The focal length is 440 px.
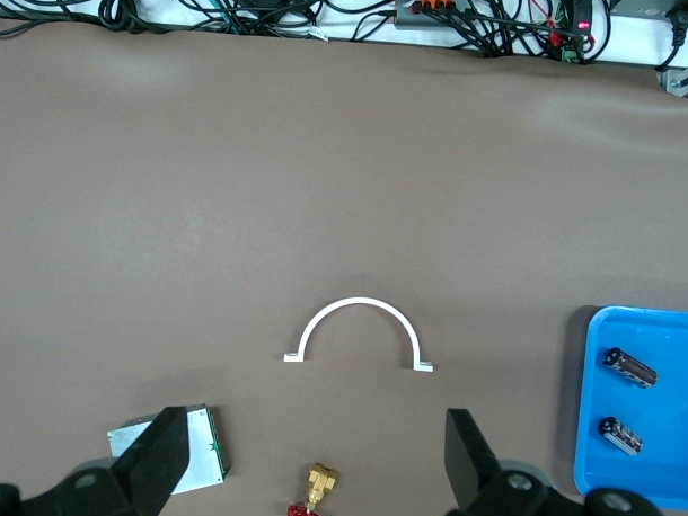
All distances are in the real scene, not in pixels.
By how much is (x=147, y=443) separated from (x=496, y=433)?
57.8cm

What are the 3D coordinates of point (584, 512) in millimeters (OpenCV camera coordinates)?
(54, 57, 97)

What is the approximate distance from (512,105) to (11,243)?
0.717 m

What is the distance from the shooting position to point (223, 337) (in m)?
0.593

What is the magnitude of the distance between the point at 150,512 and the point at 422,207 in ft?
1.746

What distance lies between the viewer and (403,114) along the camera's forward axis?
2.010 ft

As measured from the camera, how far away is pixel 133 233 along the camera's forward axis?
59.5 centimetres

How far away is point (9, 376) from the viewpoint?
0.582m

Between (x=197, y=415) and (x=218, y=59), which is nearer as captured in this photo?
(x=197, y=415)

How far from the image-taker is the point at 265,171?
0.604 meters

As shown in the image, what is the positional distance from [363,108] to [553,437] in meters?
0.530

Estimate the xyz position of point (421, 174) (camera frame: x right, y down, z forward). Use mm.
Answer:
(107, -117, 610)

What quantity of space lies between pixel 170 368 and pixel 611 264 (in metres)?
0.630

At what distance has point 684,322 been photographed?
0.589 meters

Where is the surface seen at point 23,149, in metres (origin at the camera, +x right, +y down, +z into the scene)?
(-0.439, -0.149, 0.595)

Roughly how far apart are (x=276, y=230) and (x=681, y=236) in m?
0.572

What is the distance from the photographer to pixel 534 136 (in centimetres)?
61.6

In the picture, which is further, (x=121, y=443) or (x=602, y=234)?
(x=602, y=234)

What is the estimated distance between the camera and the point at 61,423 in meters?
0.582

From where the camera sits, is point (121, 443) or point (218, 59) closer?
point (121, 443)

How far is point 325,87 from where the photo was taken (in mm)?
611
